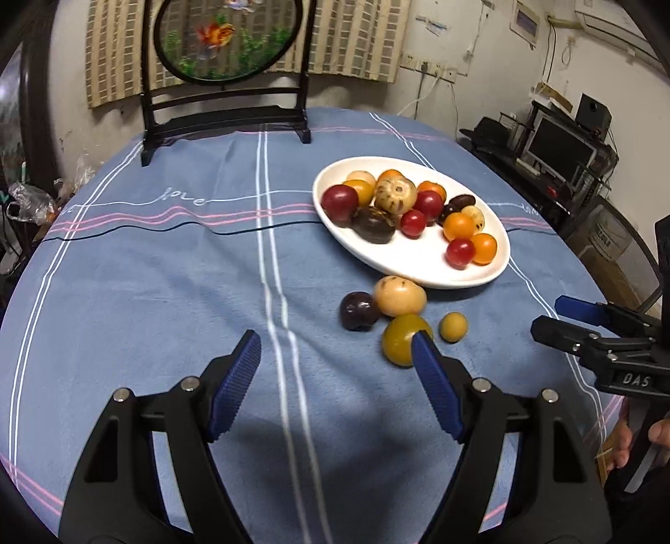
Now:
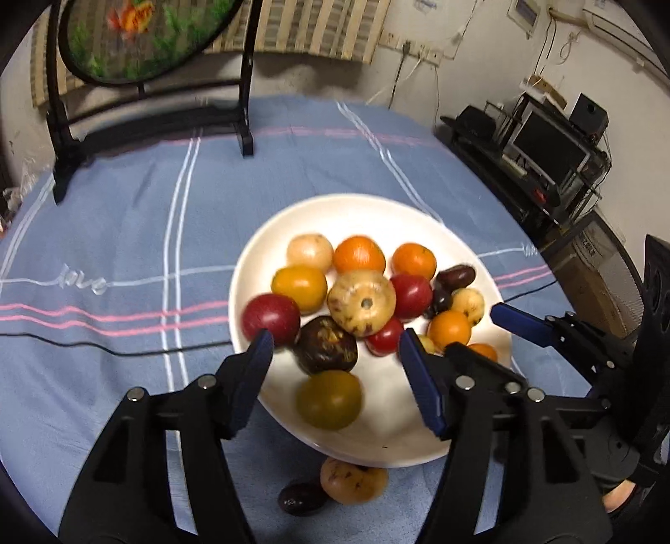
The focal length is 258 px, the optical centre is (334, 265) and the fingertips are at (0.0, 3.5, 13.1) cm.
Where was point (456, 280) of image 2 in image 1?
[461, 201]
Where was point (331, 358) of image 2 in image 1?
[378, 221]
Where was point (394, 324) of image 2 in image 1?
[417, 213]
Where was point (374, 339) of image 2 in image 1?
[405, 221]
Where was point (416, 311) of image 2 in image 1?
[432, 212]
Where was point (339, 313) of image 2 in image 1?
[382, 193]
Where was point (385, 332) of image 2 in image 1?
[412, 216]
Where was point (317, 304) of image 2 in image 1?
[368, 201]
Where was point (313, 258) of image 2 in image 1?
[364, 179]
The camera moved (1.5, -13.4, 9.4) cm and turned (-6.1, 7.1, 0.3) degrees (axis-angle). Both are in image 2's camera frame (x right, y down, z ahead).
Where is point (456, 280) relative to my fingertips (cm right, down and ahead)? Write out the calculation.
Match in image 1: (461, 201)
Lens distortion: too large to triangulate
Estimated depth ~ 22.3 cm
Right of the camera ~ 11.5 cm
Down from the camera ~ 1.4 cm
From the fingertips = (right, down, depth) - fingertips = (11.5, 1.4, 22.3) - (0.0, 3.5, 13.1) = (11.5, -2.1, 9.2) cm
Would closing now pinch that exact spot? no
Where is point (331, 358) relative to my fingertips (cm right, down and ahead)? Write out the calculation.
Match in image 1: (378, 221)
Lens distortion: small
Without the rotation = (378, 221) rotated by (6.1, -7.1, -0.3) degrees = (346, 193)
Shift in y = 193 - 358 = -165 px
Pixels from centre = 193 - 265 = -72 px
Depth = (focal length * move down - pixels from centre * move ahead) / shift = (258 * (-13.4) - (-72) * 9.4) / (-165) = (-3457.2 - (-676.8)) / (-165) = -2780.4 / (-165) = 16.9 cm
Right of the camera ~ -0.2 cm
Down from the camera ~ 6.4 cm
From the fingertips = (right, down, depth) - fingertips = (-0.2, 6.4, 16.9) - (0.0, 3.5, 13.1) = (-0.2, 2.9, 3.8) cm
Would closing now pinch that exact spot? no
